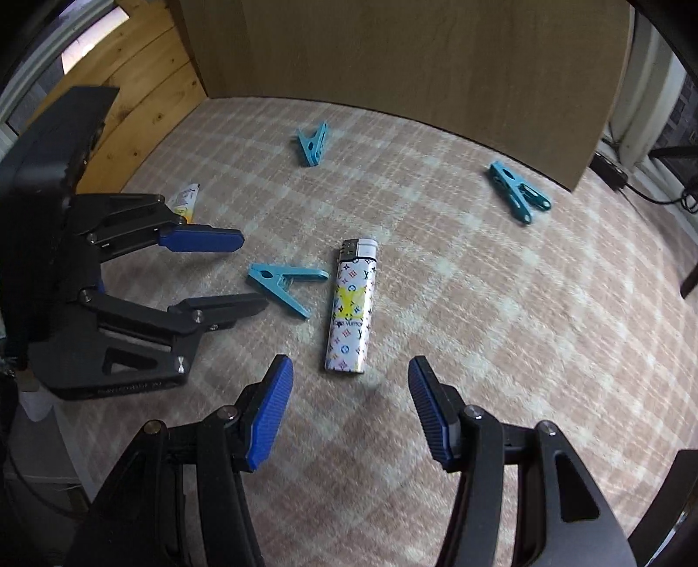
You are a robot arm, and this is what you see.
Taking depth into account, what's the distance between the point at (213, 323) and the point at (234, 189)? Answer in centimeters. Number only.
15.6

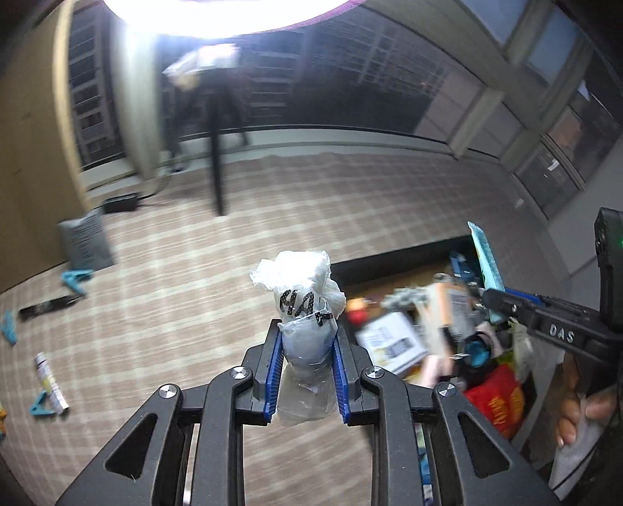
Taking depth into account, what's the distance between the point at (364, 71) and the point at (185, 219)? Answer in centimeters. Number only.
42.3

